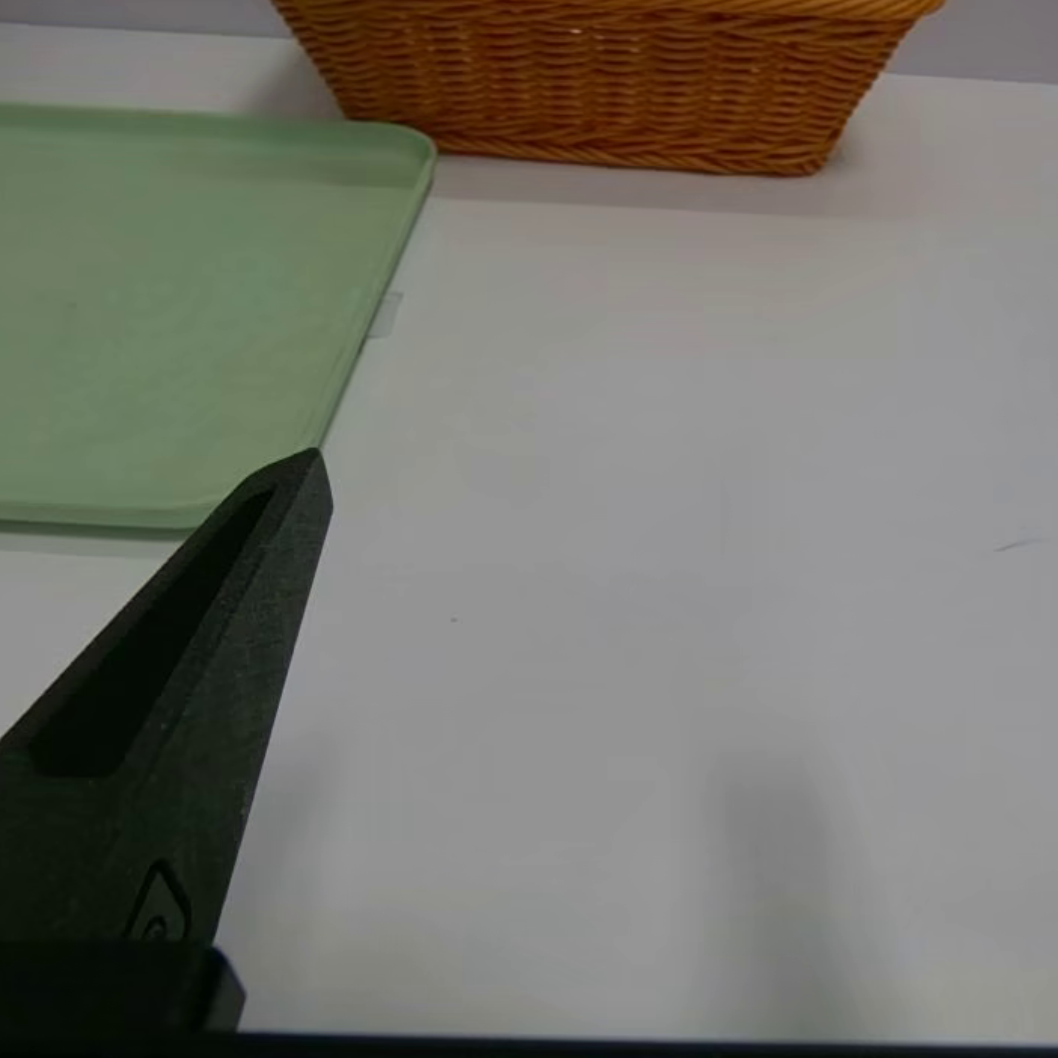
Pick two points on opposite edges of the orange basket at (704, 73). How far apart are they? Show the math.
Actual span ≈ 23.9 cm
Edge pixels: (321, 74), (877, 74)
Span in pixels = 877 − 321 = 556 px
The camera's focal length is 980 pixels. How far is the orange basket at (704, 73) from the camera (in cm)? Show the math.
Distance from the camera = focal length × actual span ÷ span in pixels = 980 × 23.9 ÷ 556 = 42.1 cm
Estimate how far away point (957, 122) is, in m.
0.52
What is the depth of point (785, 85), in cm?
41.0
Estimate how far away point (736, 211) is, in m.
0.42
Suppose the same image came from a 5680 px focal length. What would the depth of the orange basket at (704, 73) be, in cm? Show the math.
Distance from the camera = focal length × actual span ÷ span in pixels = 5680 × 23.9 ÷ 556 = 244.2 cm
